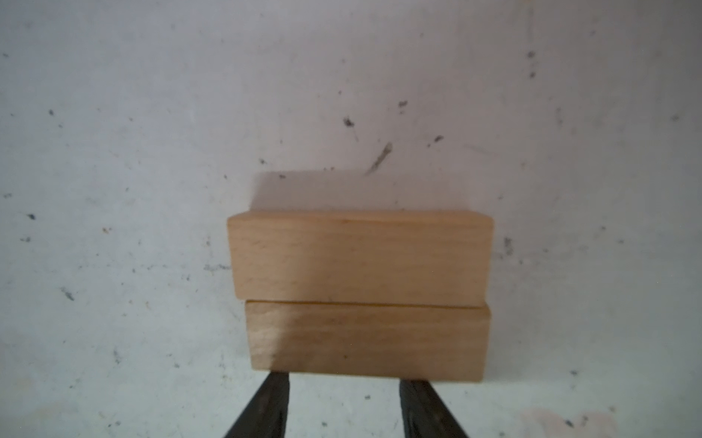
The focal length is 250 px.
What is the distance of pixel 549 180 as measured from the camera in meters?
0.08

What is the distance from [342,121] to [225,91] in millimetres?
38

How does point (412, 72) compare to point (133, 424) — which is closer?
point (412, 72)

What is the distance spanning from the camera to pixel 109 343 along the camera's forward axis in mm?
101

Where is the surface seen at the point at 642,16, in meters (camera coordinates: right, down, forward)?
(0.076, -0.049, 0.071)

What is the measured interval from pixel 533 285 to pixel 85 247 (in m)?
0.17

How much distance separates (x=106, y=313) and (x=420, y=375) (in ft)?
0.41

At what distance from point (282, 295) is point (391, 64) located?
7.2 centimetres

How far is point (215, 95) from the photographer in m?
0.08

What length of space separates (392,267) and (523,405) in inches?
3.10

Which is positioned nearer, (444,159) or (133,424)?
(444,159)

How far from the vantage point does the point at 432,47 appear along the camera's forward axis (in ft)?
0.24

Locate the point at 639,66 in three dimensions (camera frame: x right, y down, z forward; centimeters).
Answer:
(7.8, -3.9, 7.3)

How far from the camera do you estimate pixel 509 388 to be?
0.304 ft

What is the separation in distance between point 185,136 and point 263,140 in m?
0.03

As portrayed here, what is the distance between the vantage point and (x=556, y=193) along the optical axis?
0.261 feet

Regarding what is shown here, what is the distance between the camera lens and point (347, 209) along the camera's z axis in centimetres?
8.4

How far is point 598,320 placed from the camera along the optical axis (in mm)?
86

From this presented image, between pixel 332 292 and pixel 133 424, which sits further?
pixel 133 424

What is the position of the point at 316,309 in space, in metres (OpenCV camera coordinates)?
(-0.011, 0.026, 0.076)

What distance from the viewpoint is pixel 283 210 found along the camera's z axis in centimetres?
8.6
